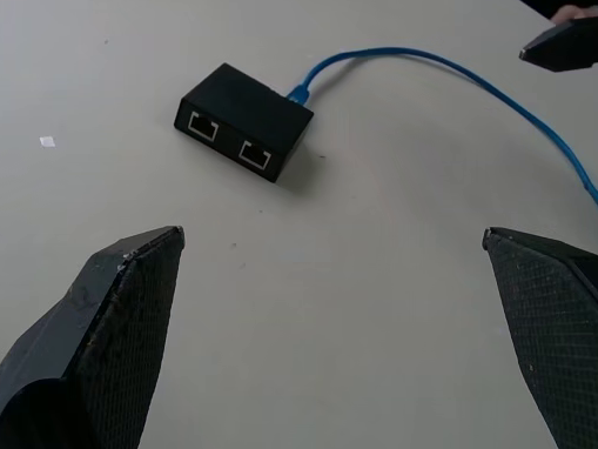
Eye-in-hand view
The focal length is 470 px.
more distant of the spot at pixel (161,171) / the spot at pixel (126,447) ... The spot at pixel (161,171)
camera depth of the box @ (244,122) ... 22.0 centimeters
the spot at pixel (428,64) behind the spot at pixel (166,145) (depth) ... 16.4 centimeters
